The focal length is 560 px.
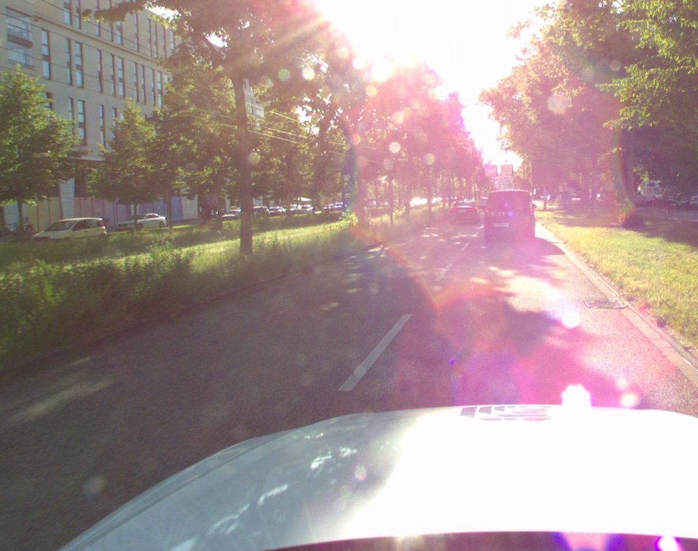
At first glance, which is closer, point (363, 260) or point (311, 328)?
point (311, 328)

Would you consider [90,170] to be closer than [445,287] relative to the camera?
No

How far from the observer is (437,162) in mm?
43834

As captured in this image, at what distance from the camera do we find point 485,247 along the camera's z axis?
16.6 metres

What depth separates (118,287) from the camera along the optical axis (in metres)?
8.73

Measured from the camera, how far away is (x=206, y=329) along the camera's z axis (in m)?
7.73

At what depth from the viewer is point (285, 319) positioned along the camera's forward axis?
8.00 meters

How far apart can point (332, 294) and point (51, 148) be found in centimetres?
3308

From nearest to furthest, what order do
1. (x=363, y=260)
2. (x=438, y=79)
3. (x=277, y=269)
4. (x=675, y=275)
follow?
(x=675, y=275), (x=277, y=269), (x=363, y=260), (x=438, y=79)

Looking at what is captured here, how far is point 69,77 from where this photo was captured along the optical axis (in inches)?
2404

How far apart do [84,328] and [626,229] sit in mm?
18140

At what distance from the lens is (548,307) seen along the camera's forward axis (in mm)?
7427

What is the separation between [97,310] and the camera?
717 cm

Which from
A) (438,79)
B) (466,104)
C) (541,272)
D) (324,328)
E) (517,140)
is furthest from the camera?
(517,140)

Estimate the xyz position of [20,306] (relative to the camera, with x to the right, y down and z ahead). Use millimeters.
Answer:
(-3217, 242, 6971)

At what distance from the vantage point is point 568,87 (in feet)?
60.9

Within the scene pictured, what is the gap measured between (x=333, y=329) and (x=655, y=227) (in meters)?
17.0

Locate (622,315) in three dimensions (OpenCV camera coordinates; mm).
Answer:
(3531, 561, 6728)

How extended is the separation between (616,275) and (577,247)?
5.09 meters

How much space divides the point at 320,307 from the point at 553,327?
3590mm

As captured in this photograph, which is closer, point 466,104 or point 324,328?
point 324,328

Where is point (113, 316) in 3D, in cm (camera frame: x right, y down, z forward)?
(-256, 40, 754)

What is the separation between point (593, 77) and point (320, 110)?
1011cm
